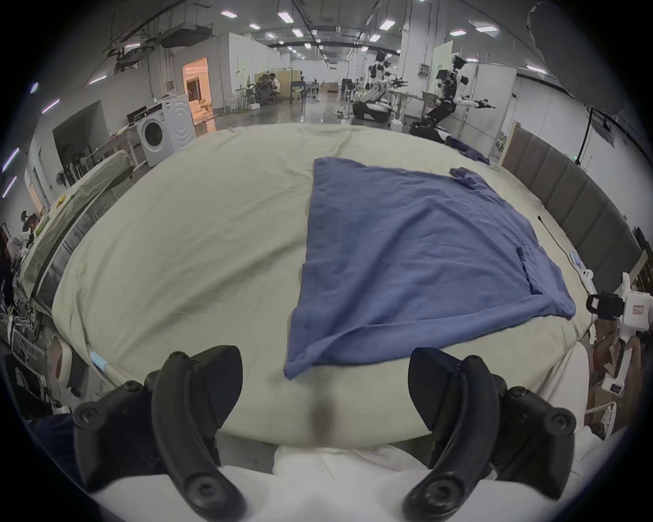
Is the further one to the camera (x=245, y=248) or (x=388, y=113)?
(x=388, y=113)

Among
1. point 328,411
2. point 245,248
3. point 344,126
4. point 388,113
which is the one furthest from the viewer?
point 388,113

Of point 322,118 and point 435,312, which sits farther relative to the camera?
point 322,118

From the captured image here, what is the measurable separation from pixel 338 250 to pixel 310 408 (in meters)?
0.193

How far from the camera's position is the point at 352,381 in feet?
0.533

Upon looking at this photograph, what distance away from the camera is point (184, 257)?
244 millimetres

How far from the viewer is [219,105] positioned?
4303 millimetres

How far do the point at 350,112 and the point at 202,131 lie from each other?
3.376 meters

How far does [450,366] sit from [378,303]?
0.149 m

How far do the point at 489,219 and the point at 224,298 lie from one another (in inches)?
22.02

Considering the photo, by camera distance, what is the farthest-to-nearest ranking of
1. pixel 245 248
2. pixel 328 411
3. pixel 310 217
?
pixel 310 217
pixel 245 248
pixel 328 411

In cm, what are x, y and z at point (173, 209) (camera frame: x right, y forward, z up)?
(-33.2, 32.5, 11.5)

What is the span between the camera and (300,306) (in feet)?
0.674

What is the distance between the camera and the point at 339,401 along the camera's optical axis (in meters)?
0.150

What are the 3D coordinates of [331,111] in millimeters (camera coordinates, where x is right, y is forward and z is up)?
(125, 3770, 3641)

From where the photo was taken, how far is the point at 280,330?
191 mm

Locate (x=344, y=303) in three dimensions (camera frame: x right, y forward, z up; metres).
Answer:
(0.019, 0.207, -0.045)

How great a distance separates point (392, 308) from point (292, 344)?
0.118m

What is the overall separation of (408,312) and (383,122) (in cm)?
421.8

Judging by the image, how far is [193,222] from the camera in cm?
29.6

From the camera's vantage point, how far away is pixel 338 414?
0.141m

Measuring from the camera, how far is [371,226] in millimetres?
300

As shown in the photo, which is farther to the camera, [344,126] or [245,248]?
[344,126]
